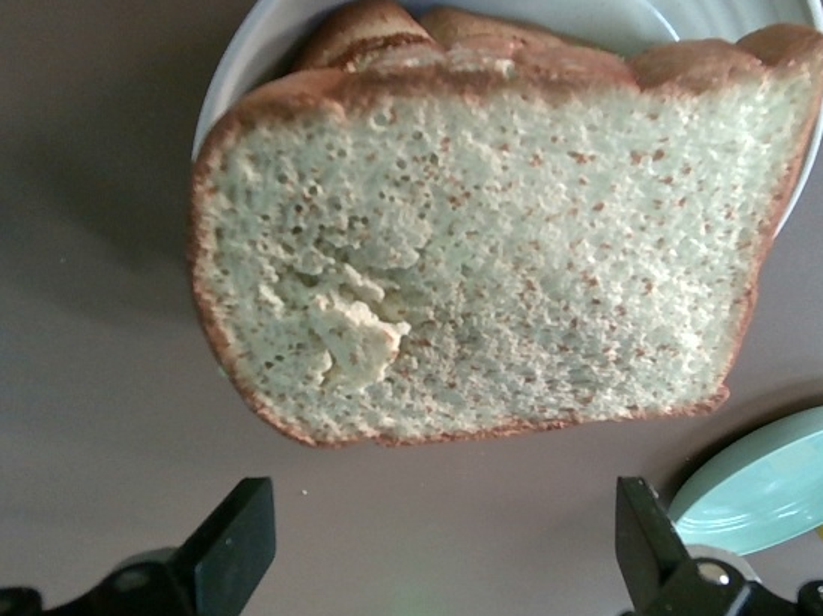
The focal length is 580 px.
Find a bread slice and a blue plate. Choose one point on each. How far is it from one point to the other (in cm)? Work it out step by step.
Bread slice: at (487, 241), depth ~ 12.5 cm
Blue plate: at (796, 473), depth ~ 46.0 cm
Difference in the image plane ~ 30.1 cm
Depth difference = 46.0 - 12.5 = 33.5 cm
Distance = sqrt(difference in the image plane**2 + depth difference**2) = sqrt(30.1**2 + 33.5**2) = 45.0 cm
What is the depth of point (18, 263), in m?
0.176
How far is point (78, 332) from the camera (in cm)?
19.9
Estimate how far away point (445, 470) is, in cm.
32.0
